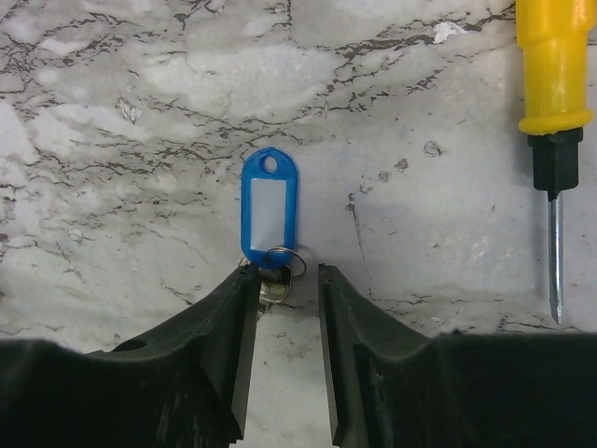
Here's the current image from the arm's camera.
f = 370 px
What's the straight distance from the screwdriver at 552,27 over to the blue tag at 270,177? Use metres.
0.099
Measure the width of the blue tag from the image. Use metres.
0.023
